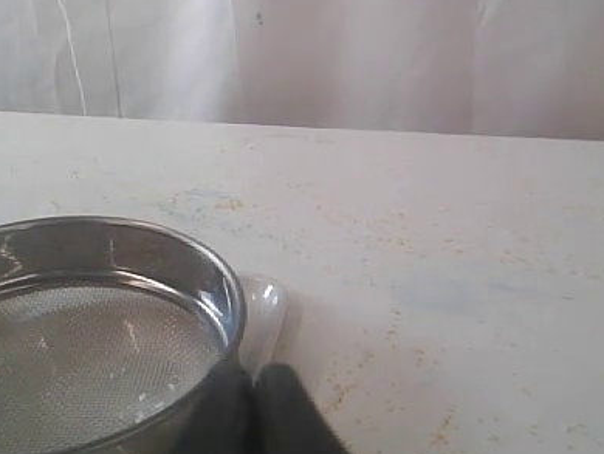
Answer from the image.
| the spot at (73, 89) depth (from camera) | 34.6 inches |
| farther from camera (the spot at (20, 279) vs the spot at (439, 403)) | the spot at (20, 279) |
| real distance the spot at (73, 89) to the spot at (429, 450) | 26.0 inches |
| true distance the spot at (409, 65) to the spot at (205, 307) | 16.4 inches |
